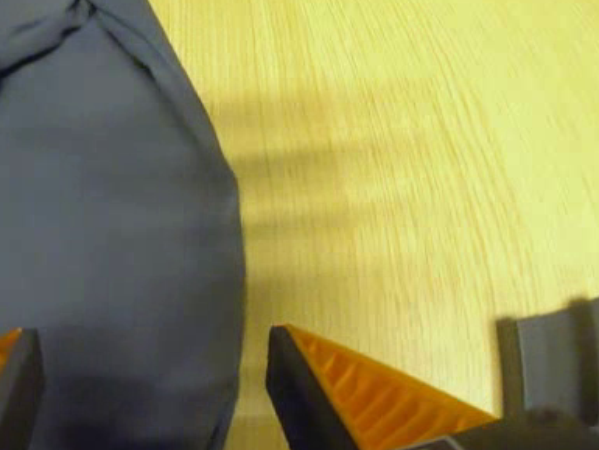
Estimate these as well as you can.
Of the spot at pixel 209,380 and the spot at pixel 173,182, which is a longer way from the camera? the spot at pixel 173,182
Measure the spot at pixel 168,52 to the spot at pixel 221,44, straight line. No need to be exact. 41mm
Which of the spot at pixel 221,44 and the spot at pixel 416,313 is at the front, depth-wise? the spot at pixel 416,313
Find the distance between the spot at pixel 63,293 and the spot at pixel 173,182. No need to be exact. 84mm
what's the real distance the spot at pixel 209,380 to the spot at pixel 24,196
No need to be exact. 149mm
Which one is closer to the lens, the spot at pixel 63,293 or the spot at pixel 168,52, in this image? the spot at pixel 63,293
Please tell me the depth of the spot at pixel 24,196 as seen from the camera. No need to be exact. 241mm
